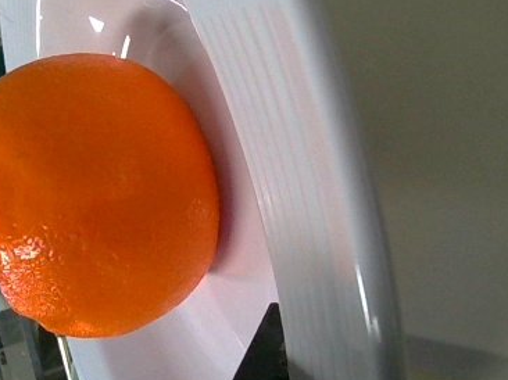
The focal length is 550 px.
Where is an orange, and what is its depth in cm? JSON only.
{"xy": [89, 169], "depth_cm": 12.0}
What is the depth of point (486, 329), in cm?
13.4
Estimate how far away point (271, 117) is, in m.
0.064
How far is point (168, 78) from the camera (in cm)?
15.0
